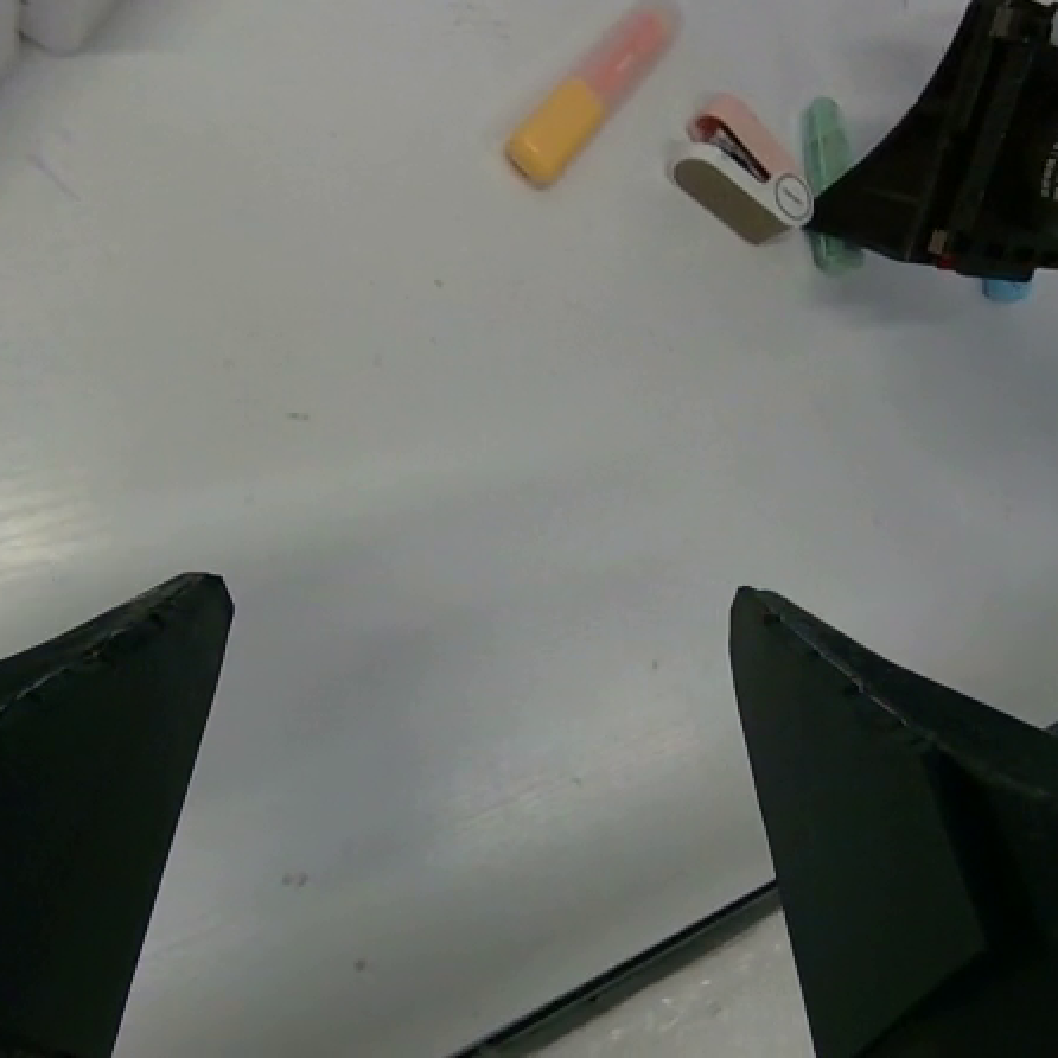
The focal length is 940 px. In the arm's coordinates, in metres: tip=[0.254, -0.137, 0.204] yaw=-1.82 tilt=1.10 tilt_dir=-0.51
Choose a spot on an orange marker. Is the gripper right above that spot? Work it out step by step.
Orange marker: pixel (565, 122)
Where the gripper would land: (248, 621)
Gap right in the picture: about 0.110 m
Gap up in the picture: about 0.200 m
Picture right, in the arm's axes = (cos(yaw), sin(yaw)) = (cos(-1.82), sin(-1.82)) = (-0.247, -0.969)
Picture up, in the arm's axes = (-sin(yaw), cos(yaw)) = (0.969, -0.247)
Move = gap right * picture right + gap up * picture up = 0.110 * (-0.247, -0.969) + 0.200 * (0.969, -0.247) = (0.167, -0.156) m
Goal = tip + move = (0.254, -0.137) + (0.167, -0.156) = (0.421, -0.293) m
Length of the move = sqrt(0.167^2 + (-0.156)^2) = 0.229 m
Lined up (within 0.02 m)? 0.229 >= 0.02, so no
